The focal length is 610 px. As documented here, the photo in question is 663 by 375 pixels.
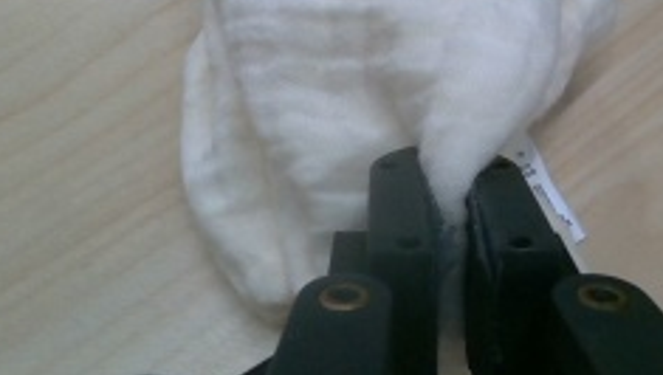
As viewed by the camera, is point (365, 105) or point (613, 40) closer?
point (365, 105)

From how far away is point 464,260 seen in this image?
9.0cm

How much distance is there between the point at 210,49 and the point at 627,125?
0.339 ft

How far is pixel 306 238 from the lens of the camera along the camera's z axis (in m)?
0.099

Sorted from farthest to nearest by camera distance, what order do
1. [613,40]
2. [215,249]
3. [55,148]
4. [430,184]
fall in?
[613,40], [55,148], [215,249], [430,184]

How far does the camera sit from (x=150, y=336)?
12.2 centimetres

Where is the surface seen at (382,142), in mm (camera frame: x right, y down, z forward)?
(9, -8, 102)

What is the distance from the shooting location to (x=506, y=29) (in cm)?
10.6

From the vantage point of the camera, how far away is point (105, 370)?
0.390 feet

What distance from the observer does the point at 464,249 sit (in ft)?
0.297

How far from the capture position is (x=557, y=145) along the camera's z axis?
0.477ft

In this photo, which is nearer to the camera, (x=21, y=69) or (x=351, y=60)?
(x=351, y=60)

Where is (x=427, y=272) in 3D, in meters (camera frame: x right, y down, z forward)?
(0.012, 0.010, 0.074)

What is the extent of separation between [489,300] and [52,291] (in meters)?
0.088

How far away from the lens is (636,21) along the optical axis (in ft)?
0.538

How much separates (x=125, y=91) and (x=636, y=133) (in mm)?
124

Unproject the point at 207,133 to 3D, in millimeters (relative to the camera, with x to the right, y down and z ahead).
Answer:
(-24, -10, 120)

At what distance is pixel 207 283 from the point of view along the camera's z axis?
4.98 inches

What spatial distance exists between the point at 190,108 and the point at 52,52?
4.0 centimetres

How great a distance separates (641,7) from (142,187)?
0.469 feet

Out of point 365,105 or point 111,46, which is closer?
point 365,105

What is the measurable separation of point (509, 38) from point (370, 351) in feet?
0.219

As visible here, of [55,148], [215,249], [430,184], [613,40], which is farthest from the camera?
[613,40]
